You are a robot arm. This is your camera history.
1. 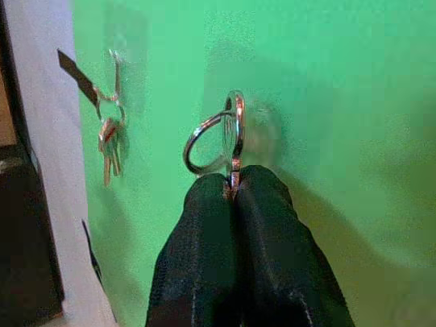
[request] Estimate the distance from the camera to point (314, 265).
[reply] Roughly 66 millimeters
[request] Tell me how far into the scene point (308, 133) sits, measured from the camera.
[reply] Roughly 90 millimeters
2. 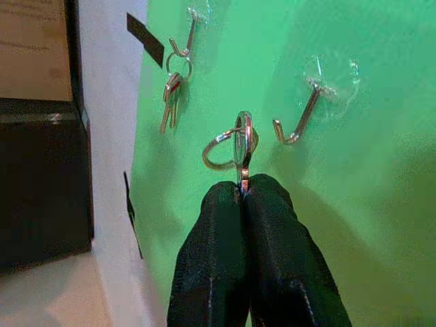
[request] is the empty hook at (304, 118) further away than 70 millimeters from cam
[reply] Yes
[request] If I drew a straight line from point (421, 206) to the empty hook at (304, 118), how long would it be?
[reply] Roughly 48 millimeters
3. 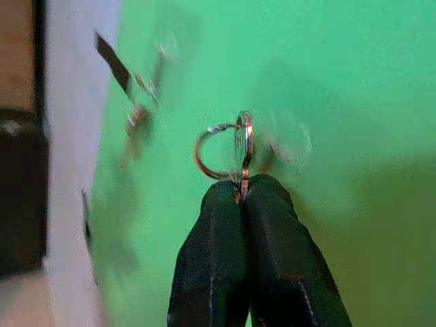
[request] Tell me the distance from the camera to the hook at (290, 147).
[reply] Roughly 100 millimeters
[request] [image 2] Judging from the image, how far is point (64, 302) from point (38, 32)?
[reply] Roughly 730 millimeters
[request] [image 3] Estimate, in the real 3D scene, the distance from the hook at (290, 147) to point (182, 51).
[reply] Roughly 89 millimeters
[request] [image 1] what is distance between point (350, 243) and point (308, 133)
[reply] Roughly 32 millimeters
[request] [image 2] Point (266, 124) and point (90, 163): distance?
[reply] Roughly 677 millimeters
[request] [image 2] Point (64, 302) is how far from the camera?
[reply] Roughly 809 millimeters
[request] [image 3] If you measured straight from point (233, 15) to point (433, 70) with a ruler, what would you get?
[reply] Roughly 81 millimeters
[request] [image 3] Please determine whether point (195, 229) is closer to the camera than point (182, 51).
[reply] Yes
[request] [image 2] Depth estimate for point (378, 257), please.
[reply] Roughly 92 millimeters
